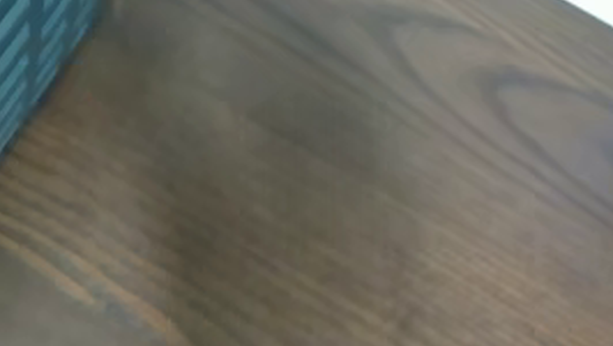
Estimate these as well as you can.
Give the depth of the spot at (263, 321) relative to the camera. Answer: 40.8 cm.
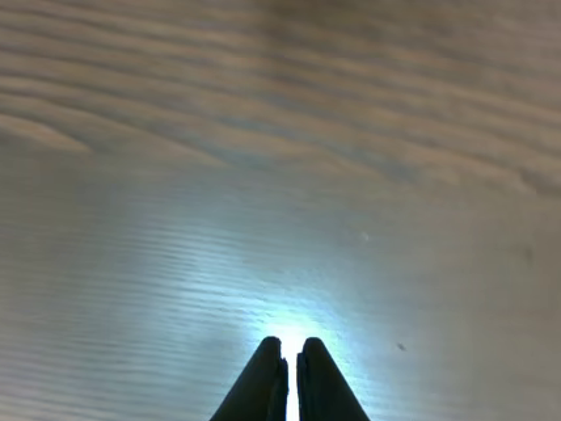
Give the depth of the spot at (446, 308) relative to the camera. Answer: 25.4 cm.
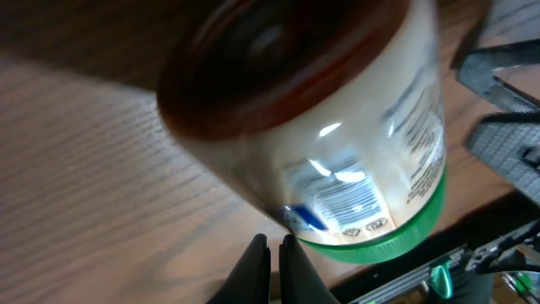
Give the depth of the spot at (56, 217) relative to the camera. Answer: 11.9 cm.
